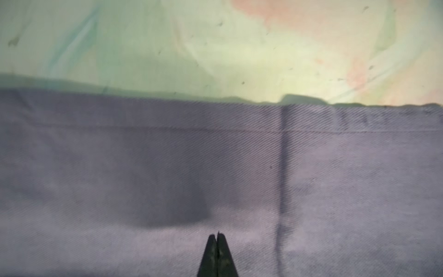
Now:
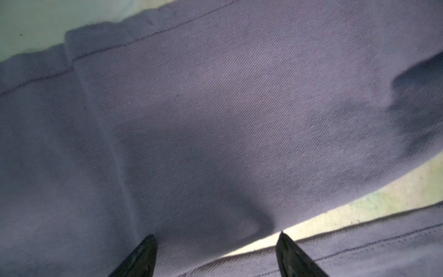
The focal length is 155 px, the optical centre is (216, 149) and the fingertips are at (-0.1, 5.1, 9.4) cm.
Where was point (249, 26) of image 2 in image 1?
[441, 155]
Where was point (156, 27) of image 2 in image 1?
[367, 127]
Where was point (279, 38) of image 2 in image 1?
out of view
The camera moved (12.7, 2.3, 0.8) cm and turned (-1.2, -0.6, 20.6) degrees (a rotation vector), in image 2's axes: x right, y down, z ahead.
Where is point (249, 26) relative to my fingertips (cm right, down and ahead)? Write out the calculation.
Match in image 1: (441, 155)
Lens distortion: small
Without the rotation = (441, 155) rotated by (1.2, 0.6, -20.6) degrees = (434, 70)
Parallax in x = 434 − 249 = 185 px
Pixels from centre = 434 − 216 = 218 px
Depth = (focal length × move right − pixels from centre × move ahead) ÷ parallax = (155 × 12.7 − 218 × 0.8) ÷ 185 = (1968.5 − 174.4) ÷ 185 = 1794.1 ÷ 185 = 9.7 cm
Right of the camera ≈ 2.1 cm
Down from the camera ≈ -7.2 cm
Offset = (right, down, depth) − fingertips = (2.1, -7.2, 9.7) − (-0.1, 5.1, 9.4) = (2.2, -12.3, 0.3) cm
Between the fingers? no
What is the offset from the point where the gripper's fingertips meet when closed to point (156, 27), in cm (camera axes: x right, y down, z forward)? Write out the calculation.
Match in image 1: (367, 127)
Lens distortion: small
Without the rotation = (367, 127) rotated by (1.2, 0.6, -20.6) degrees = (353, 71)
Parallax in x = 353 − 156 = 197 px
Pixels from centre = 353 − 216 = 137 px
Depth = (focal length × move right − pixels from centre × move ahead) ÷ parallax = (155 × 12.7 − 137 × 0.8) ÷ 197 = (1968.5 − 109.6) ÷ 197 = 1858.9 ÷ 197 = 9.4 cm
Right of the camera ≈ -3.6 cm
Down from the camera ≈ -7.0 cm
Offset = (right, down, depth) − fingertips = (-3.6, -7.0, 9.4) − (-0.1, 5.1, 9.4) = (-3.5, -12.1, 0.0) cm
Between the fingers? no
